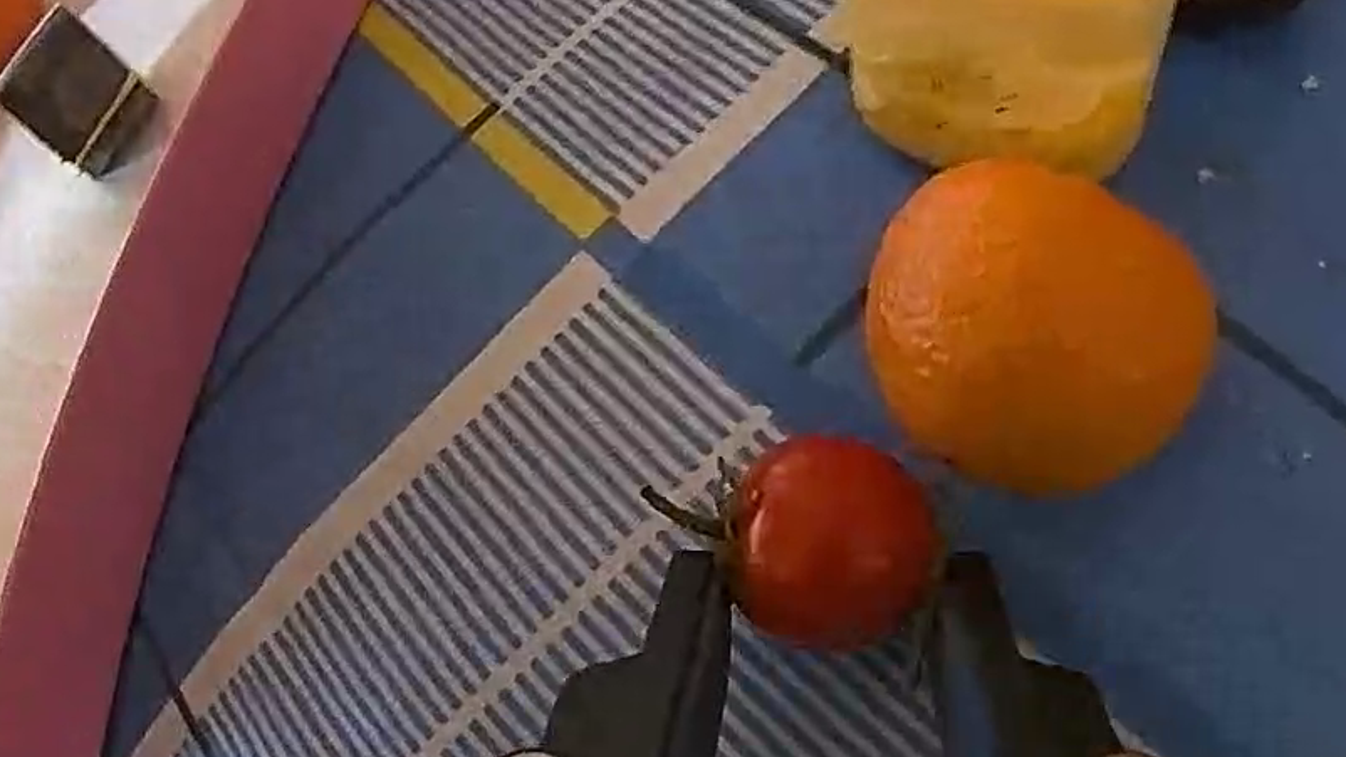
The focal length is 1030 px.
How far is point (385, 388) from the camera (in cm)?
15.9
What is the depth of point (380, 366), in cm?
16.1
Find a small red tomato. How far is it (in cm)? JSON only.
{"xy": [833, 539], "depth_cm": 11.4}
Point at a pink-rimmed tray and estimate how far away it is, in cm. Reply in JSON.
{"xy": [4, 326], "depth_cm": 19.0}
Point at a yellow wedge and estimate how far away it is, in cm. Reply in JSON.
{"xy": [964, 61], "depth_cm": 13.6}
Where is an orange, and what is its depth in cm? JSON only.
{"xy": [1038, 326], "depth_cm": 10.8}
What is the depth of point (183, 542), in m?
0.154
